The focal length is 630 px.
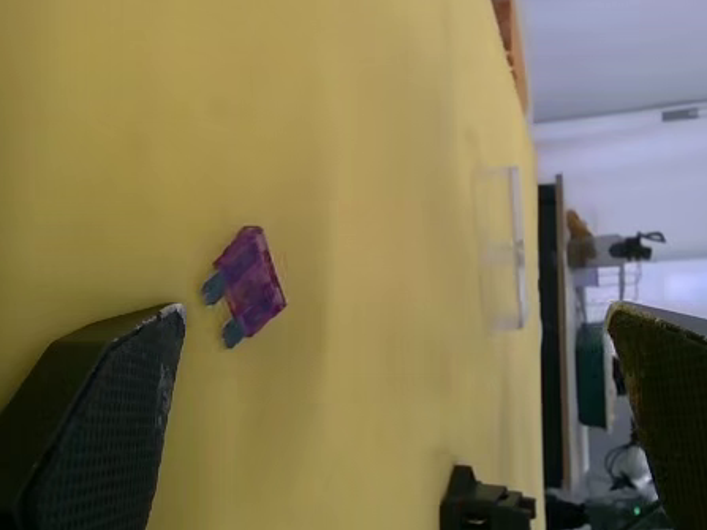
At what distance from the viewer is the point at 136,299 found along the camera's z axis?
92mm

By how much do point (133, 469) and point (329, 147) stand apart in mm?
107

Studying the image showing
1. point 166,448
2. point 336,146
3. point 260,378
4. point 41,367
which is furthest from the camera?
point 336,146

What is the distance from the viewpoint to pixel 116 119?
3.59 inches

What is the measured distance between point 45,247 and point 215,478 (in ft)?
0.166

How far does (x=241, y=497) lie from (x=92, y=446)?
0.053 metres

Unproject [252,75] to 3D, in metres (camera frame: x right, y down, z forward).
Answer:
(-0.021, -0.039, 0.127)

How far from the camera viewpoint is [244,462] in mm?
115

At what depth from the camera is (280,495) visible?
12.6cm

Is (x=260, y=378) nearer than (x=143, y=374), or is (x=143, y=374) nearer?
(x=143, y=374)

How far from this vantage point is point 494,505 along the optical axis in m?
0.253

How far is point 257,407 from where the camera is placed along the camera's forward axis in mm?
120

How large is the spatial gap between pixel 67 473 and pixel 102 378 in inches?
0.45

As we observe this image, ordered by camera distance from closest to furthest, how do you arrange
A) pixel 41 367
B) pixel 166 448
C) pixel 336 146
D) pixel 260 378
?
1. pixel 41 367
2. pixel 166 448
3. pixel 260 378
4. pixel 336 146

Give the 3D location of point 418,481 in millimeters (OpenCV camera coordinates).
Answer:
(23, 79, 225)

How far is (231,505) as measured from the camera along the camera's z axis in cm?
11.0

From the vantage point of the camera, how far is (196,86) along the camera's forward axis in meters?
0.110

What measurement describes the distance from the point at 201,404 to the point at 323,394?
0.159ft

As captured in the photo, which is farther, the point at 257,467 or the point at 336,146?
the point at 336,146

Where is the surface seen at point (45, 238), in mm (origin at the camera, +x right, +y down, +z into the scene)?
(-39, -3, 77)

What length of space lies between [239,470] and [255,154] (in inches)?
2.43

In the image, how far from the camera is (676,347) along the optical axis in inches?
3.14
